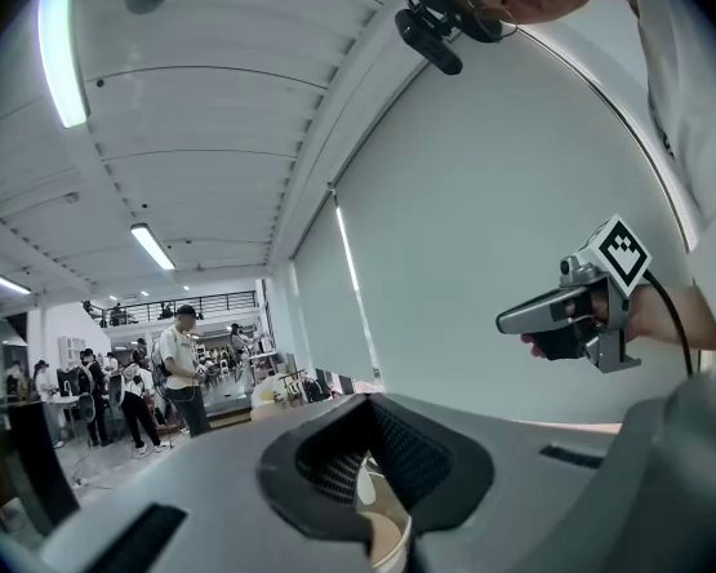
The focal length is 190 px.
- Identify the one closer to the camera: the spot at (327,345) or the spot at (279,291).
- The spot at (327,345).
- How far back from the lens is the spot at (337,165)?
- 5.2 feet.
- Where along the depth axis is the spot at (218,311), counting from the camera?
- 16.3 feet.
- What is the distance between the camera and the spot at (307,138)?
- 4.8 feet.
